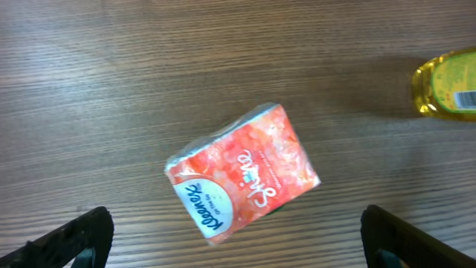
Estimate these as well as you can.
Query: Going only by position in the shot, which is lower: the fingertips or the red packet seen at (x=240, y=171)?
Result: the fingertips
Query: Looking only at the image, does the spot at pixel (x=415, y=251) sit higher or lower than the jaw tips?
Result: lower
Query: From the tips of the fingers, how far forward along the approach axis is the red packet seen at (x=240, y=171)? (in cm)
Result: about 3.5cm
